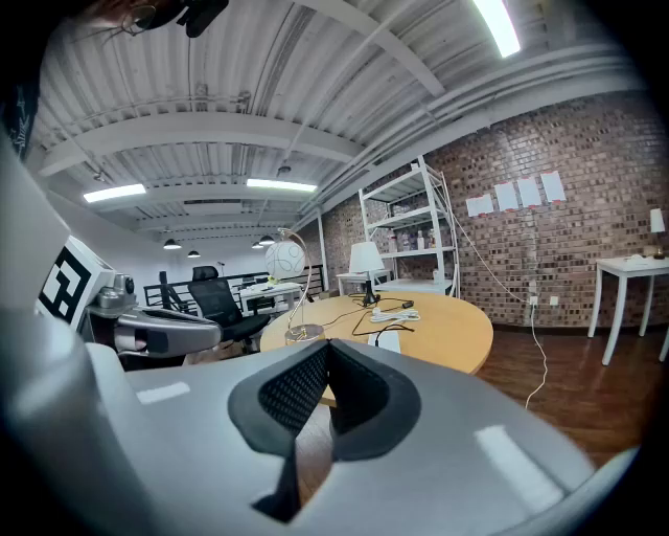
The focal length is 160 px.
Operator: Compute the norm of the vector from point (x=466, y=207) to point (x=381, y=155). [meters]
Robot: around 1.34 m
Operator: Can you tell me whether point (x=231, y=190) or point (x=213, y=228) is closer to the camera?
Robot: point (x=231, y=190)
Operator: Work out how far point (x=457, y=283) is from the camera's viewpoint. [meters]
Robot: around 1.48 m
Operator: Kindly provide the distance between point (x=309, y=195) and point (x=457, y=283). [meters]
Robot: around 3.13 m
